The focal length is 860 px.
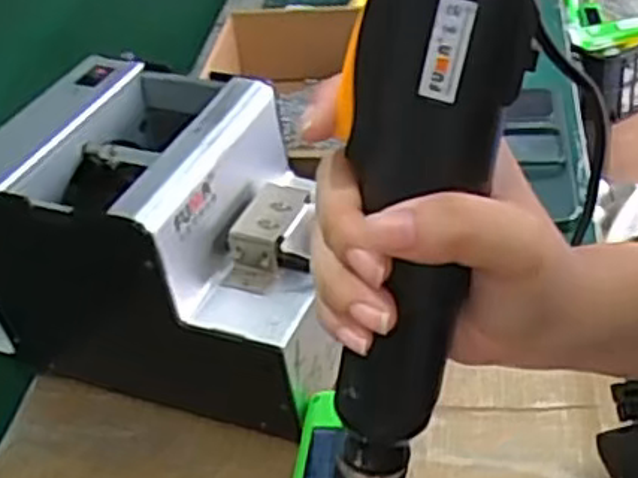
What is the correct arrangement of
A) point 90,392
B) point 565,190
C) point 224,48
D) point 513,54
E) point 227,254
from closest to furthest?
point 513,54, point 227,254, point 90,392, point 565,190, point 224,48

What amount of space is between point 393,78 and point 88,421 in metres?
0.323

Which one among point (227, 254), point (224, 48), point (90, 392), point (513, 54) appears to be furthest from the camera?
point (224, 48)

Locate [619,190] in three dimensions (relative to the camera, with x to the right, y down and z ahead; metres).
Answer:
(0.477, -0.076, 1.319)

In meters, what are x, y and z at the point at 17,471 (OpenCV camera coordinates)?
(-0.155, 0.120, 0.486)

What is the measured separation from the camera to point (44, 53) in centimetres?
134.6

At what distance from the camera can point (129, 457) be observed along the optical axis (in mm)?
484

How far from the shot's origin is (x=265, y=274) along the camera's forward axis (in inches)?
17.84

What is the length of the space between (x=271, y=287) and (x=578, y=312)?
0.196 m

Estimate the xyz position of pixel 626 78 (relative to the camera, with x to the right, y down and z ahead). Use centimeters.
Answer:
(49.7, -25.9, 132.8)

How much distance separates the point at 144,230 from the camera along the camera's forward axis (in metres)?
0.402

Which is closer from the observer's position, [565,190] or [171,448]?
[171,448]

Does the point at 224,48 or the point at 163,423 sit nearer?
the point at 163,423

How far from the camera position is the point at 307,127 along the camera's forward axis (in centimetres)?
26.1

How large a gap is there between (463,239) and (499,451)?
0.238 metres

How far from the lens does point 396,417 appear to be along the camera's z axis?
303 millimetres

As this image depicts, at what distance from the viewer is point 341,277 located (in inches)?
10.75

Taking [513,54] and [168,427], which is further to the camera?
[168,427]

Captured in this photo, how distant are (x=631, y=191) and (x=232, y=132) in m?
1.025

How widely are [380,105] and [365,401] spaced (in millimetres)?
103

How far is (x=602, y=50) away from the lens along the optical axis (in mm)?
1428

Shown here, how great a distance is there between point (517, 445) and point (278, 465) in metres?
0.125

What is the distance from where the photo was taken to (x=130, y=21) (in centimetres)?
139.6
